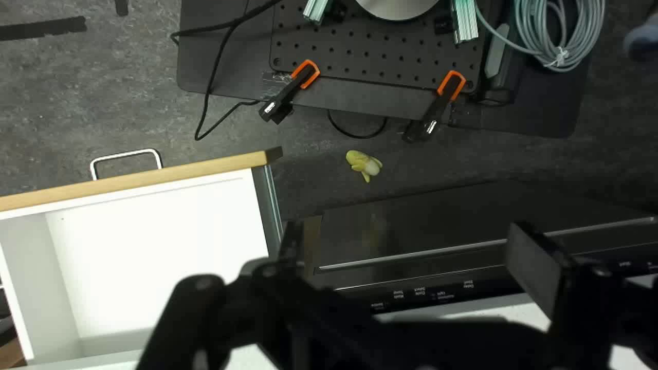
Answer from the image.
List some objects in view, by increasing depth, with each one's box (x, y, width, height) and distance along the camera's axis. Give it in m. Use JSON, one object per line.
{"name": "coiled grey cable", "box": [476, 0, 130, 72], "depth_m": 0.511}
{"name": "aluminum profile", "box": [451, 0, 28, 44], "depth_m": 0.514}
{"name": "orange black clamp", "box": [259, 60, 61, 64], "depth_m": 0.524}
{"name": "orange black clamp", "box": [403, 70, 63, 72], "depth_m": 0.534}
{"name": "black perforated metal plate", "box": [269, 0, 215, 92], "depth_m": 0.541}
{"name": "white drawer", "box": [0, 148, 281, 217], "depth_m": 0.638}
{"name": "yellow banana toy", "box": [346, 150, 37, 33], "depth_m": 1.244}

